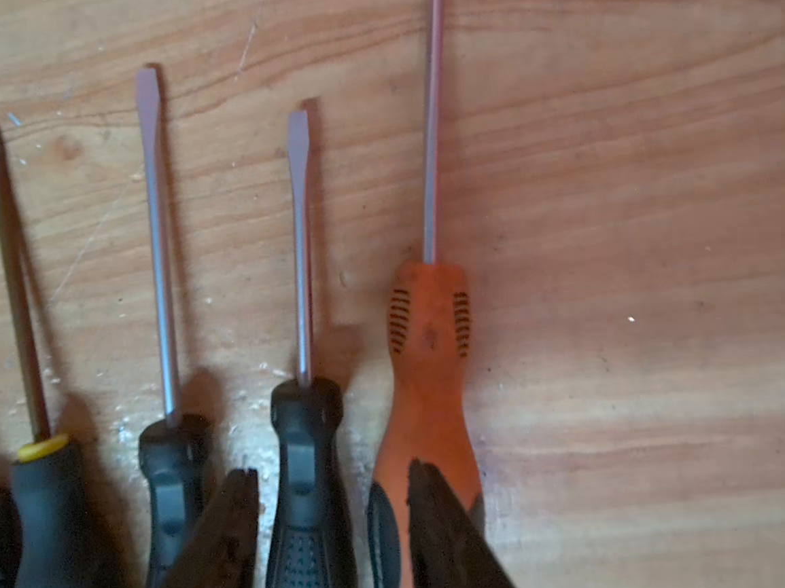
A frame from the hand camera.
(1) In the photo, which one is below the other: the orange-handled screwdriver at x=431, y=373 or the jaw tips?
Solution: the jaw tips
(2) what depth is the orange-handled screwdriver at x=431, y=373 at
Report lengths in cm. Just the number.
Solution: 11.6
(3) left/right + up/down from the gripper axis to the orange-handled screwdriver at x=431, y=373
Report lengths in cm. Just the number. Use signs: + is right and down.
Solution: (2.4, -0.7)
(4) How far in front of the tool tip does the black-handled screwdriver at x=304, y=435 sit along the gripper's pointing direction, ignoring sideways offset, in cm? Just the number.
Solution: 2.4
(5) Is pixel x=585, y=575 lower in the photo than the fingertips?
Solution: yes
